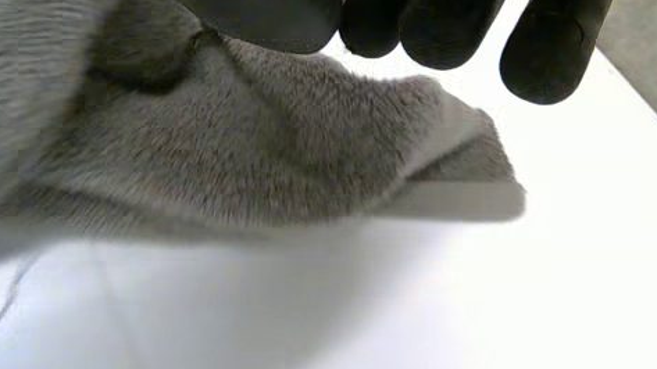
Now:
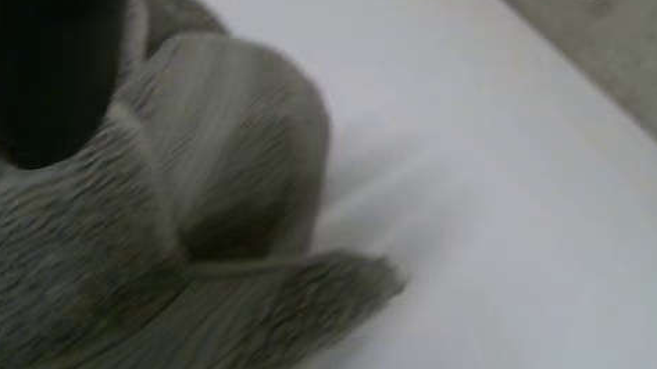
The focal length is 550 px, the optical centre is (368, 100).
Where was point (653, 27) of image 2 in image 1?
out of view
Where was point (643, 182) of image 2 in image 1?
out of view
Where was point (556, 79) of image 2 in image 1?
out of view
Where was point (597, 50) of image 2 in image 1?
out of view
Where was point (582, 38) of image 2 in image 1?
out of view
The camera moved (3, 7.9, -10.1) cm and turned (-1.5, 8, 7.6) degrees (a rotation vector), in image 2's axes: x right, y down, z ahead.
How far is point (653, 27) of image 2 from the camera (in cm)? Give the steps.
Same point in image 1: out of view, so can't triangulate
Estimated depth: about 61.3 cm
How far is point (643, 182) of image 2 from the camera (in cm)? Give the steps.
Same point in image 1: out of view, so can't triangulate
Estimated depth: about 55.8 cm
